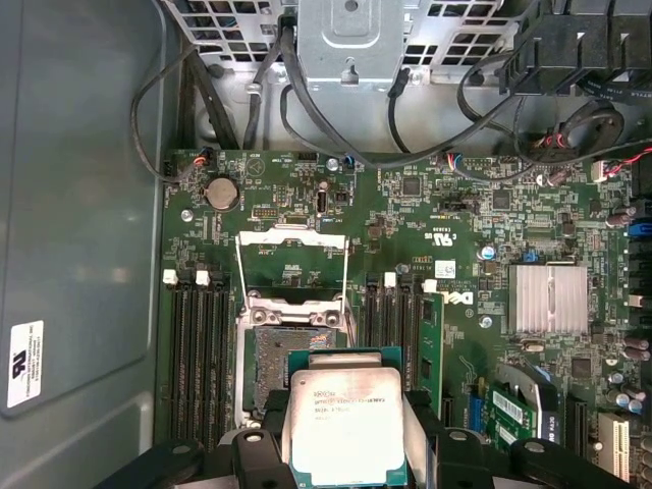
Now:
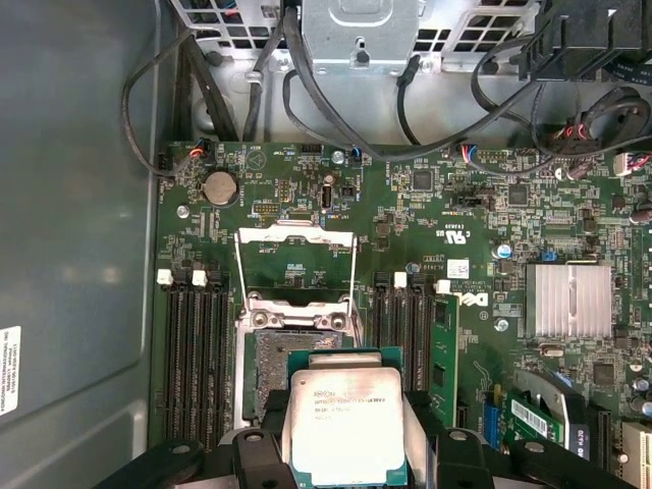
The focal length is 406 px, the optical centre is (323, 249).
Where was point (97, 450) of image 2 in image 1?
[108, 437]
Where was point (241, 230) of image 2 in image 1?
[242, 233]
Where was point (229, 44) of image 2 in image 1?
[230, 57]
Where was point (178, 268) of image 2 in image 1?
[182, 268]
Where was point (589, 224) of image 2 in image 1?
[568, 227]
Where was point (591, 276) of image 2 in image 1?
[569, 276]
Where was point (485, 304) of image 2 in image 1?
[470, 302]
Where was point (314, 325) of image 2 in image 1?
[310, 322]
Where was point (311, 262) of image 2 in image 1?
[307, 263]
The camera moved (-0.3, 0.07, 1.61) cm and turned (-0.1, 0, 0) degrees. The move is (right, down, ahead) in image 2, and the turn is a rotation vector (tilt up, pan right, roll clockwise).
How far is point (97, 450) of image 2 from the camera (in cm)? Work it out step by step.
In image 1: (108, 437)
Lens distortion: small
Corrected for the turn = (108, 437) rotated by (0.1, 0, 0) degrees = (108, 436)
Disparity in y = 436 − 450 = -14 px
Pixels from centre = 436 − 249 = 187 px
Depth = (focal length × move down − pixels from centre × move ahead) ÷ disparity = (406 × 0.07 − 187 × 1.61) ÷ (-14) = (28.42 − 301.07) ÷ (-14) = -272.65 ÷ (-14) = 19.5 cm
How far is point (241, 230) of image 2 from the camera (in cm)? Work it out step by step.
In image 1: (242, 233)
Lens distortion: small
Corrected for the turn = (242, 233) rotated by (0.1, 0, 0) degrees = (242, 232)
Disparity in y = 232 − 230 = 2 px, too small to triangulate
Depth by eye ≈ 24.4 cm
